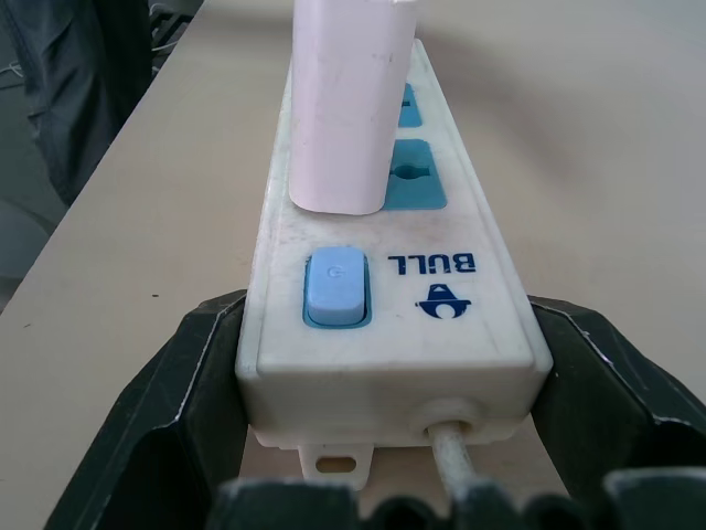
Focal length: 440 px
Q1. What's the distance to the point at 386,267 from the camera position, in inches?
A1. The camera is separated from the point at 386,267 by 3.4 inches.

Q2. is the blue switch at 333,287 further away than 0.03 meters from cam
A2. yes

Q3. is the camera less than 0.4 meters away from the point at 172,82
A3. yes

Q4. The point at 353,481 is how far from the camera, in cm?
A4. The camera sees the point at 353,481 at a depth of 9.4 centimeters.

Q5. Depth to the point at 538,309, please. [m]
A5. Seen from the camera, the point at 538,309 lies at a depth of 0.084 meters.

